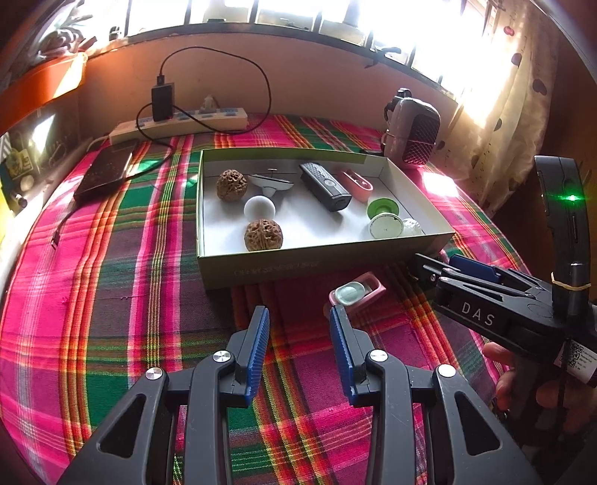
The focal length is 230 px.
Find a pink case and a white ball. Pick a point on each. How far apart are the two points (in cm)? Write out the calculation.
Pink case: at (368, 295), depth ~ 14.8 cm
White ball: at (259, 209), depth ~ 18.2 cm
Offset across the image ~ 10.1 cm
Depth offset = 18.2 - 14.8 = 3.4 cm
Distance = sqrt(offset across the image**2 + depth offset**2) = sqrt(10.1**2 + 3.4**2) = 10.7 cm
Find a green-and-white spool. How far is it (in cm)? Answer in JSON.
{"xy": [384, 218], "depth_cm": 19.5}
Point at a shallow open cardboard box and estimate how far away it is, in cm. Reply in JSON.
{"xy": [261, 267], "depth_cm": 14.5}
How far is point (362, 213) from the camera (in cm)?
24.0
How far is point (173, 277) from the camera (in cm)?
14.9
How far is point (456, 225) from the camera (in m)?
0.285
